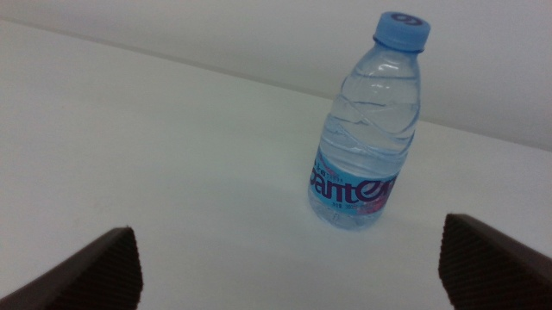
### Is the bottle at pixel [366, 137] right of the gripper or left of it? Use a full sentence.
Measured against the claw, the bottle at pixel [366, 137] lies right.

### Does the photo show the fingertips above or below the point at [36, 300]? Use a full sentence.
In the photo, the fingertips are above the point at [36, 300].

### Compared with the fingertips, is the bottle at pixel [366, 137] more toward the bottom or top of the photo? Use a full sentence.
The bottle at pixel [366, 137] is nearer the top of the photo than the fingertips.

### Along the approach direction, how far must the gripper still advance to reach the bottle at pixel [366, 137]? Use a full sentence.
The gripper's remaining advance to be level with the bottle at pixel [366, 137] is 0.145 m.

